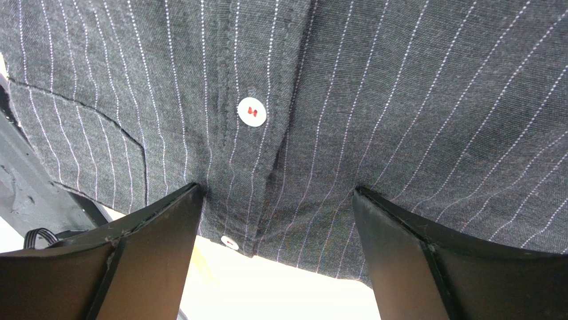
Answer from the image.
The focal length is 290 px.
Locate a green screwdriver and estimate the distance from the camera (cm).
Not found.
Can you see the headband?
No.
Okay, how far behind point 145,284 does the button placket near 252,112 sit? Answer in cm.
2.7
